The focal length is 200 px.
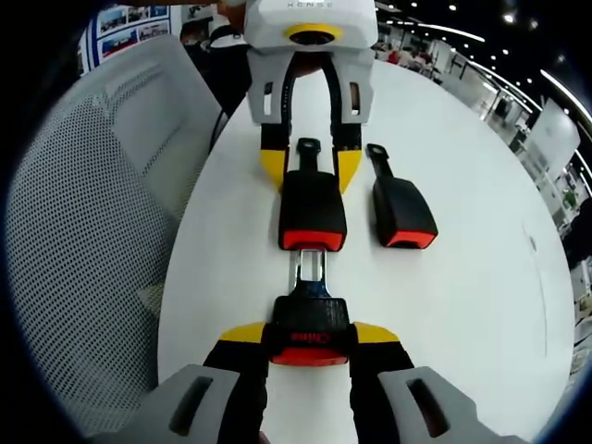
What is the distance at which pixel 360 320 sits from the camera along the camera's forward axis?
138 millimetres

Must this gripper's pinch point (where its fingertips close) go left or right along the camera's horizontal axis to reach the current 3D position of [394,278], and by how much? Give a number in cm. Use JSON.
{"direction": "right", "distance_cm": 7.8}

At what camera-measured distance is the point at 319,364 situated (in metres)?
0.107

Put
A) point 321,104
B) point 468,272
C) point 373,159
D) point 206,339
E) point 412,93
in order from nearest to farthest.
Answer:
point 206,339 < point 468,272 < point 373,159 < point 321,104 < point 412,93

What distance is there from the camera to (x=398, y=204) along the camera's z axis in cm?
16.2

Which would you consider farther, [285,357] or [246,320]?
[246,320]

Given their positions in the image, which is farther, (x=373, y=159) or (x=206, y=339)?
(x=373, y=159)

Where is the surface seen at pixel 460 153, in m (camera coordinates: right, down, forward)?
(0.352, -0.172, 0.307)

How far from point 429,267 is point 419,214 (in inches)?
2.24

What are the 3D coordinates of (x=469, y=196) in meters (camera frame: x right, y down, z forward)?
(0.273, -0.055, 0.231)

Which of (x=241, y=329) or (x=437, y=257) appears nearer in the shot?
(x=241, y=329)

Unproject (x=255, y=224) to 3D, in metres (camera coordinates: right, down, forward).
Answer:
(-0.042, -0.005, 0.177)

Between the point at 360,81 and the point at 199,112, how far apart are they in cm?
23.0

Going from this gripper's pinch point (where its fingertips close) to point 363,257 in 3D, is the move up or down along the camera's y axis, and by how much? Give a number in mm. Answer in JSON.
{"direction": "up", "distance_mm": 38}

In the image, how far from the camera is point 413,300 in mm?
148

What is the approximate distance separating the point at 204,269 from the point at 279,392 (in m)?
0.116

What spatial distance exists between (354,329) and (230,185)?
0.179 metres

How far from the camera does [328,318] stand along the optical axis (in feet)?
0.377

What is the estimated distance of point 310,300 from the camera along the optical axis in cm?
12.4

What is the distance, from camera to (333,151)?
0.167 meters

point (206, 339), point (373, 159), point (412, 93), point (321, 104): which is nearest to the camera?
point (206, 339)

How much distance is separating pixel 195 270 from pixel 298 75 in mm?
194

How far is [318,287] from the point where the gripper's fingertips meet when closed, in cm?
2.6

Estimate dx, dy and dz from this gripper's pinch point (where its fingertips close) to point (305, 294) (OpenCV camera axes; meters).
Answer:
(-0.001, -0.017, 0.007)

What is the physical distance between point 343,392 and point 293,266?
0.111 m

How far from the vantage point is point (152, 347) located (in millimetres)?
115

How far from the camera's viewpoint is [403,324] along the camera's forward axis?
0.137 metres
